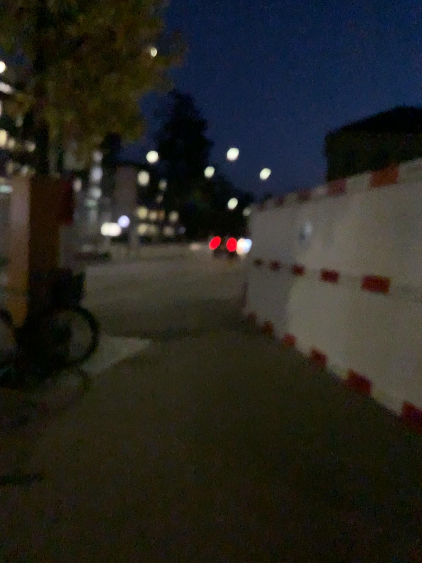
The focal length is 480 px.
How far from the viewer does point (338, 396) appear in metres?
4.42

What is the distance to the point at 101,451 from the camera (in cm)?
306

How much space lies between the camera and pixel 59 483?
264 cm

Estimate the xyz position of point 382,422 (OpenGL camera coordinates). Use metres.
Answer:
(1.37, -1.17, -3.82)

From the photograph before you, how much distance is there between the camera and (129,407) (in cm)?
386

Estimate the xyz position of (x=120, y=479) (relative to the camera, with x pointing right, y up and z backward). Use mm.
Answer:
(-505, -1153, -2711)

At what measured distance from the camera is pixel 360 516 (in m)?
2.46

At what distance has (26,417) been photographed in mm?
3549

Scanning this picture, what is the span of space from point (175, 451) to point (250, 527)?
0.90m

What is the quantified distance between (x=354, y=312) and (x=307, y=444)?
2.00 m

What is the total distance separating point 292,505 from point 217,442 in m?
0.85

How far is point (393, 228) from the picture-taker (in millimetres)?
4254

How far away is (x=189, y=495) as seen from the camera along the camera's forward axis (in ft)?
8.48

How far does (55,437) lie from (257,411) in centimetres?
158

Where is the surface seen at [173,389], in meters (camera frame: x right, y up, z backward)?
(-0.33, -1.04, -4.38)

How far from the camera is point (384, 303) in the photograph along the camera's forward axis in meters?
4.36
